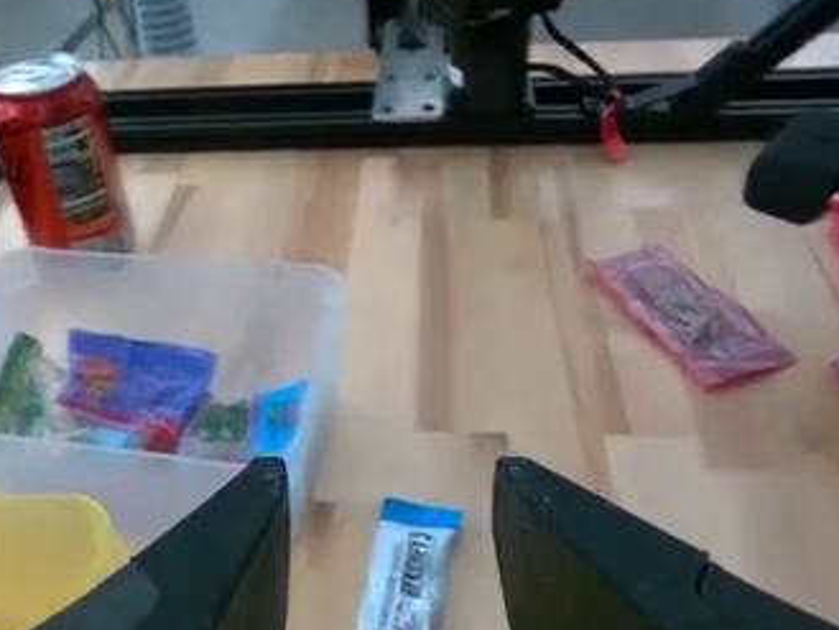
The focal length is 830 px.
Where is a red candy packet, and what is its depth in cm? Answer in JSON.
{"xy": [700, 325], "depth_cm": 43.4}
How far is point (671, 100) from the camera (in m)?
0.572
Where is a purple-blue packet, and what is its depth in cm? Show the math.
Pixel: (138, 378)
Endpoints: (67, 381), (200, 403)
Size in pixels = √((200 − 67)² + (403 − 381)²) = 135 px
True size ≈ 6.7 cm
Depth = focal length × true size / size in pixels = 830 × 6.7 / 135 = 41.2 cm
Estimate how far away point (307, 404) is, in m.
0.334
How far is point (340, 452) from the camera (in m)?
0.392
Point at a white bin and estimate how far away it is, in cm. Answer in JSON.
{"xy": [256, 312], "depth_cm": 41.6}
